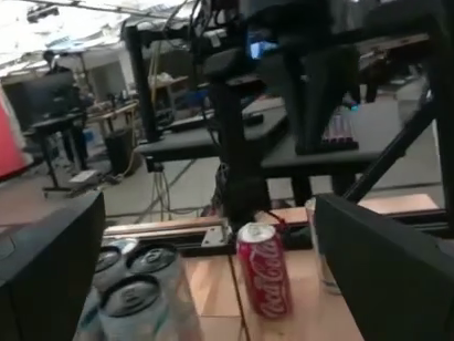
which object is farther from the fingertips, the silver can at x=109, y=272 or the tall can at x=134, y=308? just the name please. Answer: silver can
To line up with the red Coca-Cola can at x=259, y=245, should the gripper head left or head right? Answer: right
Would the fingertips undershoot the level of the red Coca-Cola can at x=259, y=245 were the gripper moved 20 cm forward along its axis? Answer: Yes
